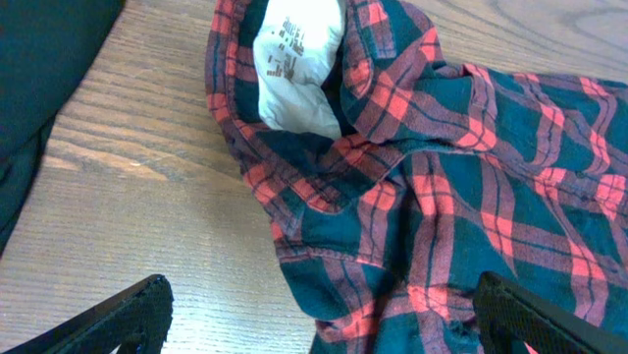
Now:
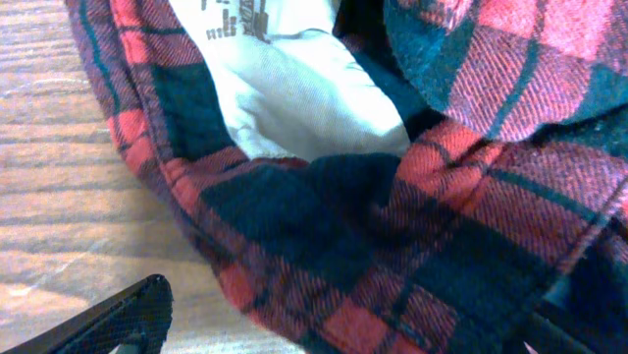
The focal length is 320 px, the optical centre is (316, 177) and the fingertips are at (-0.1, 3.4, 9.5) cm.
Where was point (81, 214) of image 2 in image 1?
[176, 136]
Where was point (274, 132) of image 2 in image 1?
[282, 123]
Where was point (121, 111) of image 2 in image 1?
[216, 93]
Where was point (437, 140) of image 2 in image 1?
[349, 137]
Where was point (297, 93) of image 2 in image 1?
[299, 108]
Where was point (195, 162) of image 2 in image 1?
[248, 123]
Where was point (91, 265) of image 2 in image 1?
[174, 162]
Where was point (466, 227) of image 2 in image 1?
[352, 169]
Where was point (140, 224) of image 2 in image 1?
[204, 149]
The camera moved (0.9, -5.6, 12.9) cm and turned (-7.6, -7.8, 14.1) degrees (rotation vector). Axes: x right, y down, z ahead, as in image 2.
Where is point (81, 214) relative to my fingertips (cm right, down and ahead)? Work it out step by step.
Match in image 1: (176, 136)
Lens distortion: small
Corrected for the turn = (176, 136) rotated by (7.6, 7.8, -14.1) degrees = (212, 125)
Shift in x = 212 − 81 = 131 px
Pixels from centre = 212 − 316 = -104 px
Depth = (focal length × move right − pixels from centre × move ahead) / shift = (320 × 0.9 − (-104) × 12.9) / 131 = (288 − (-1341.6)) / 131 = 1629.6 / 131 = 12.4 cm
Right of the camera = (x − centre x) × depth / focal length = (81 − 316) × 12.4 / 320 = -9.1 cm
Down from the camera = (y − centre y) × depth / focal length = (214 − 177) × 12.4 / 320 = 1.4 cm
Offset = (right, down, depth) − fingertips = (-9.1, 1.4, 12.4) − (-0.1, 3.4, 9.5) = (-9.0, -2.0, 2.9) cm
Between the fingers? no
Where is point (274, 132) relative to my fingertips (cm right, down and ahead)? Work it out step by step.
Match in image 1: (282, 123)
Lens distortion: small
Corrected for the turn = (282, 123) rotated by (7.6, 7.8, -14.1) degrees = (307, 84)
Shift in y = 84 − 132 = -48 px
Pixels from centre = 84 − 177 = -93 px
Depth = (focal length × move down − pixels from centre × move ahead) / shift = (320 × (-5.6) − (-93) × 12.9) / (-48) = (-1792 − (-1199.7)) / (-48) = -592.3 / (-48) = 12.3 cm
Right of the camera = (x − centre x) × depth / focal length = (274 − 316) × 12.3 / 320 = -1.6 cm
Down from the camera = (y − centre y) × depth / focal length = (132 − 177) × 12.3 / 320 = -1.7 cm
Offset = (right, down, depth) − fingertips = (-1.6, -1.7, 12.3) − (-0.1, 3.4, 9.5) = (-1.5, -5.1, 2.8) cm
Between the fingers? no
